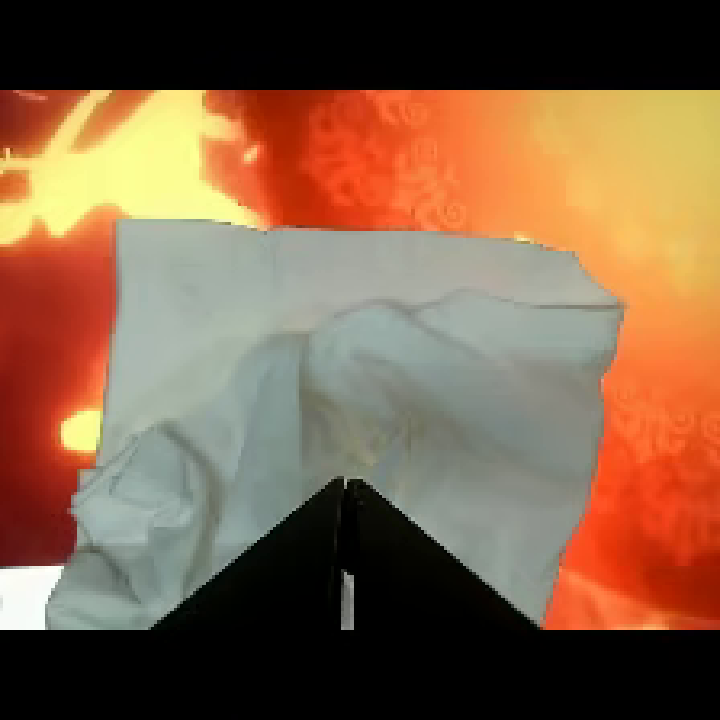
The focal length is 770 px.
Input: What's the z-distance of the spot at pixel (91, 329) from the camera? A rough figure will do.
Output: That's 44 centimetres.
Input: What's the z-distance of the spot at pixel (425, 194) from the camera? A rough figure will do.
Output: That's 47 centimetres.
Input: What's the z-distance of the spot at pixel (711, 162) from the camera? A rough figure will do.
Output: That's 50 centimetres.
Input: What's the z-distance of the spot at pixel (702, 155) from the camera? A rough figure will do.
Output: That's 50 centimetres.
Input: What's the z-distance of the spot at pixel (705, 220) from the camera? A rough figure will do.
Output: That's 49 centimetres.
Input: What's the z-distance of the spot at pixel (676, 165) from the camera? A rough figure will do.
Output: That's 50 centimetres.
